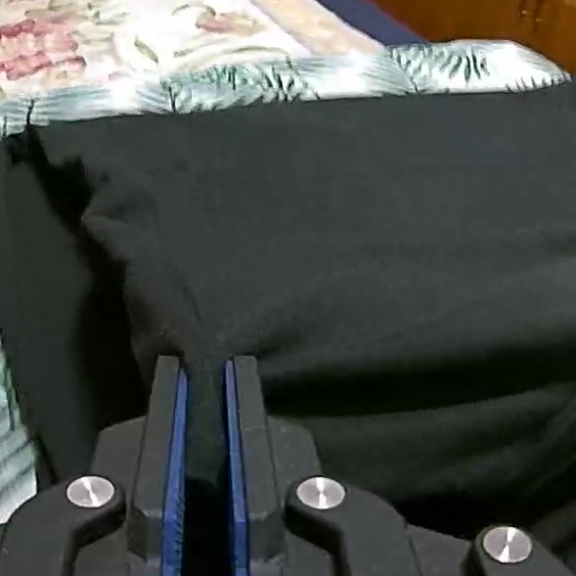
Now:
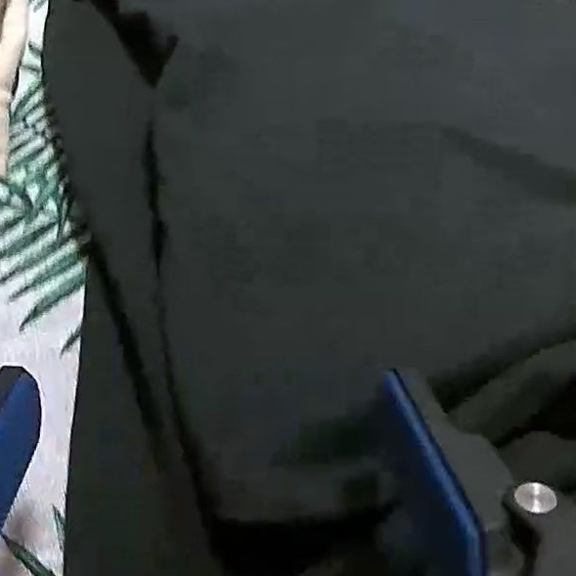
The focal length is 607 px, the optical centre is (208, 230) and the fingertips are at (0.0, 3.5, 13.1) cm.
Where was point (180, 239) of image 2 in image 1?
[113, 420]
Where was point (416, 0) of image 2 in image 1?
[342, 123]
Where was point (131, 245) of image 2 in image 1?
[67, 434]
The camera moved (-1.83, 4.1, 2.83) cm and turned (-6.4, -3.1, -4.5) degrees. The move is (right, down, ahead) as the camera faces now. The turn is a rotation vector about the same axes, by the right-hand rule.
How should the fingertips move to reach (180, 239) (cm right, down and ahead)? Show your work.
Match in image 1: (113, 420)
Lens distortion: too large to triangulate
Depth by eye ≈ 17.4 cm
Right of the camera = (x − centre x) × depth ÷ focal length = (180 − 208) × 17.4 ÷ 607 = -0.8 cm
Down from the camera = (y − centre y) × depth ÷ focal length = (239 − 230) × 17.4 ÷ 607 = 0.3 cm
Offset = (right, down, depth) − fingertips = (-0.8, 0.3, 17.4) − (0.0, 3.5, 13.1) = (-0.8, -3.2, 4.3) cm
Would the fingertips close on that exact spot? no
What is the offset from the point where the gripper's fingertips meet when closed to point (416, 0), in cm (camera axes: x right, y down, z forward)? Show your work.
Match in image 1: (342, 123)
Lens distortion: too large to triangulate
Depth by eye ≈ 29.8 cm
Right of the camera ≈ 11.2 cm
Down from the camera ≈ -12.4 cm
Offset = (right, down, depth) − fingertips = (11.2, -12.4, 29.8) − (0.0, 3.5, 13.1) = (11.2, -15.9, 16.7) cm
Would the fingertips close on that exact spot? no
